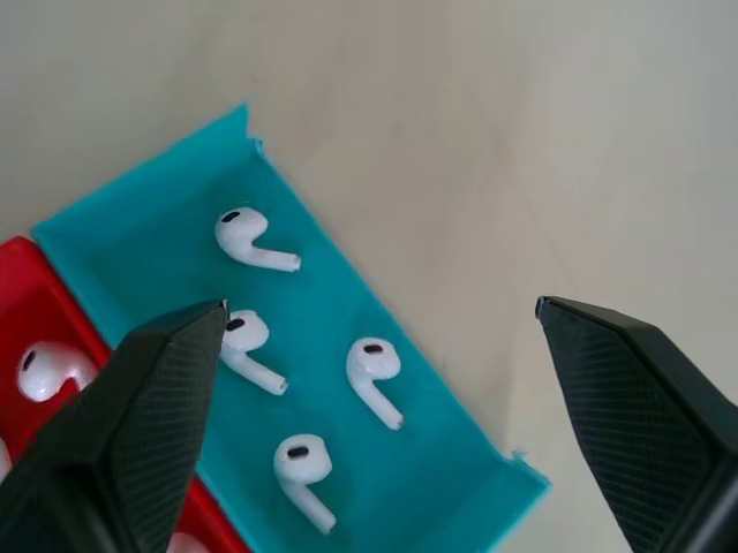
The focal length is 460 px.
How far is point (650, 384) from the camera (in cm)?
6.5
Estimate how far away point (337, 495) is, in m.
0.20
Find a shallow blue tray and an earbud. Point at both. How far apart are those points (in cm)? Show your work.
Shallow blue tray: pixel (147, 225), depth ≈ 20.4 cm
Earbud: pixel (303, 463), depth ≈ 18.7 cm
Offset across the image ≈ 12.5 cm
Depth offset = 20.4 − 18.7 = 1.7 cm
Straight-line distance = √(offset across the image² + depth offset²) = √(12.5² + 1.7²) = 12.6 cm
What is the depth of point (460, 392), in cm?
20.5
